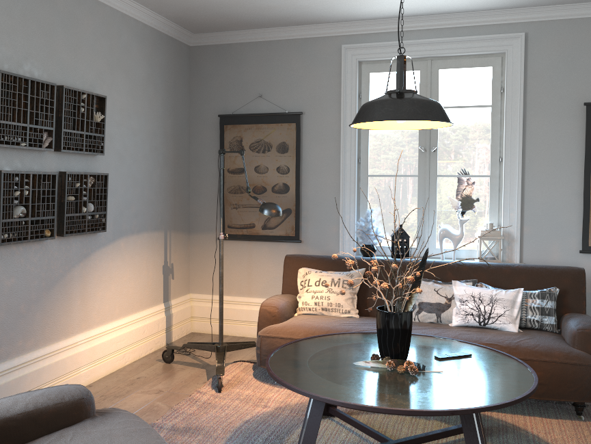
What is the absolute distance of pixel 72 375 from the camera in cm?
395

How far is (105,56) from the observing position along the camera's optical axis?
4269 millimetres

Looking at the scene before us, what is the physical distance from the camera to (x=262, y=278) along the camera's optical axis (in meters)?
5.46

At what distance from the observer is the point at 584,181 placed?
4650mm

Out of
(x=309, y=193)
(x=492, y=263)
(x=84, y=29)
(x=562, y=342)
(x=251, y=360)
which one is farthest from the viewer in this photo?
(x=309, y=193)

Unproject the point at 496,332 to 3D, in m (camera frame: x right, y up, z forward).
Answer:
(1.28, -0.70, 3.91)

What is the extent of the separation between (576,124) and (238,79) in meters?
2.80

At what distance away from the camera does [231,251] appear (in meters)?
5.53

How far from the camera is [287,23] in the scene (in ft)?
16.7

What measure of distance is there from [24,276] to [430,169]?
3.19 metres

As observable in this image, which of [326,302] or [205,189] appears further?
[205,189]

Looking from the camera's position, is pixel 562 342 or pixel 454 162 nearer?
pixel 562 342

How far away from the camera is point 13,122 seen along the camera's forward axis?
333 centimetres

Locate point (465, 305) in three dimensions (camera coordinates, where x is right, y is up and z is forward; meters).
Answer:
(1.13, -0.55, 4.08)

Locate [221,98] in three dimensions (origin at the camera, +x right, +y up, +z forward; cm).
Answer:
(-68, 112, 548)

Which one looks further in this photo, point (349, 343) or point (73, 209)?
point (73, 209)

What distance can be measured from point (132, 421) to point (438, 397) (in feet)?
4.09

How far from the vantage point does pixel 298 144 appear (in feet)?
17.3

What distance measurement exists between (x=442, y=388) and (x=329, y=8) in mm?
3120

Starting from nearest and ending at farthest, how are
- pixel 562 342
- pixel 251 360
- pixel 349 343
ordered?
1. pixel 349 343
2. pixel 562 342
3. pixel 251 360

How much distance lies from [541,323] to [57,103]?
3420mm

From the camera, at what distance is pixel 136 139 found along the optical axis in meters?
4.71

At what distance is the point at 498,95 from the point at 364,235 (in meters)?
1.54
